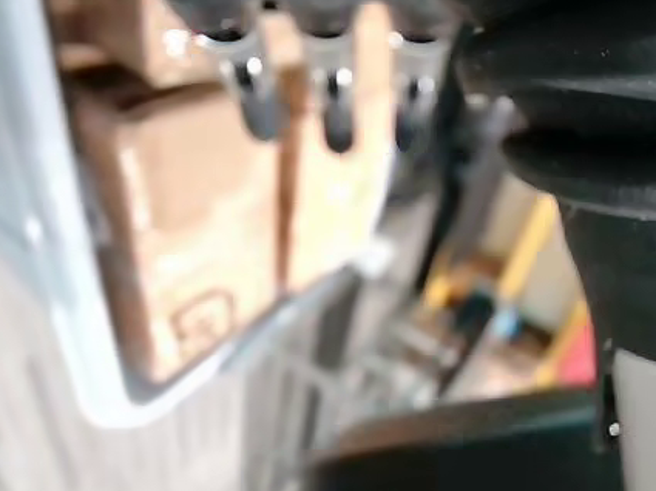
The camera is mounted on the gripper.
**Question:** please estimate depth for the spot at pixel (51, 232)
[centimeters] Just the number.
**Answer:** 29.9

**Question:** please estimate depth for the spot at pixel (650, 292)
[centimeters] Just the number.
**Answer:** 7.1

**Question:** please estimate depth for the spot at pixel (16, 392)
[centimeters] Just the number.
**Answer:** 101.1

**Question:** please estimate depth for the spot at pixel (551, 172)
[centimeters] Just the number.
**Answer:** 6.9

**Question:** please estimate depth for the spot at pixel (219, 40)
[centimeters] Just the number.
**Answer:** 16.5

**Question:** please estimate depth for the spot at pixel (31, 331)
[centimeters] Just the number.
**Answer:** 97.0

